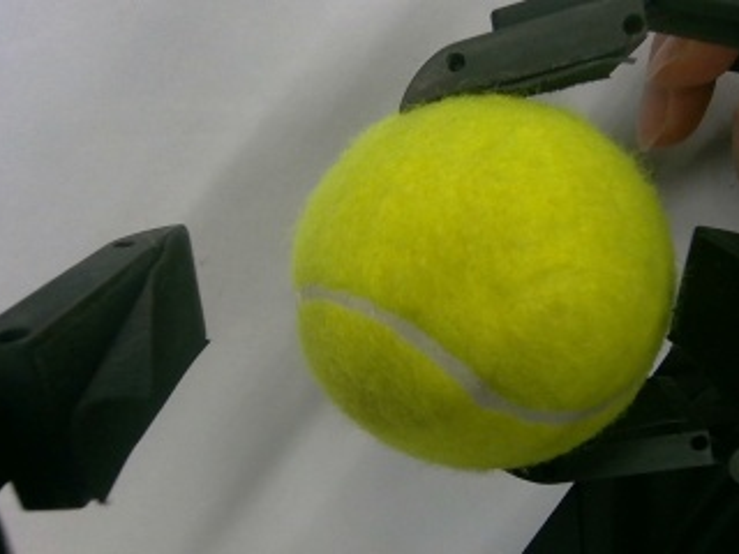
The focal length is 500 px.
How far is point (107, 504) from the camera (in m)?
0.165
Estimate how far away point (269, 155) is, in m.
0.156
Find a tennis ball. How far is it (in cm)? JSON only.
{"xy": [486, 259], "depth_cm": 7.0}
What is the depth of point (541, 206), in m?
0.070
